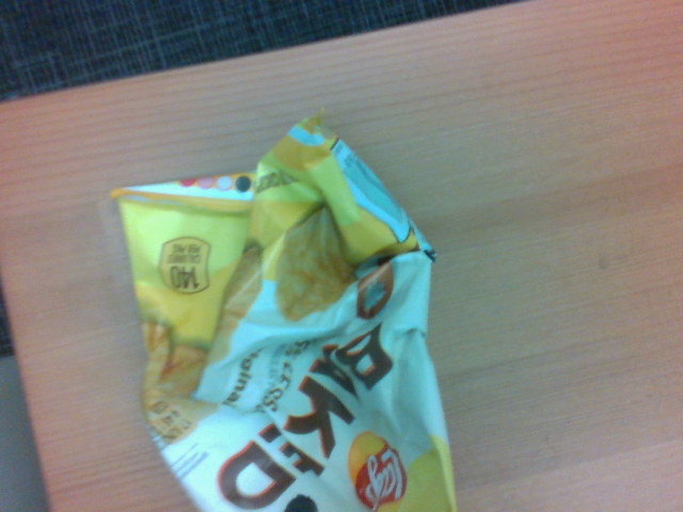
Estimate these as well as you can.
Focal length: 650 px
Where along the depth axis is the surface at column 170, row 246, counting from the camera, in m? Maybe 0.200 m.
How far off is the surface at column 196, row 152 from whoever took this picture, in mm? Maybe 216 mm.
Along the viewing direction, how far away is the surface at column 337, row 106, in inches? Approximately 8.7 in.
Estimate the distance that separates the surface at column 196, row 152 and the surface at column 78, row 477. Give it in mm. That's roughly 111 mm.
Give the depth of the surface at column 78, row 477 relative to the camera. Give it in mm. 208 mm from the camera.
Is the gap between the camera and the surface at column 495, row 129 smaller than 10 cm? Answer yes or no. No.
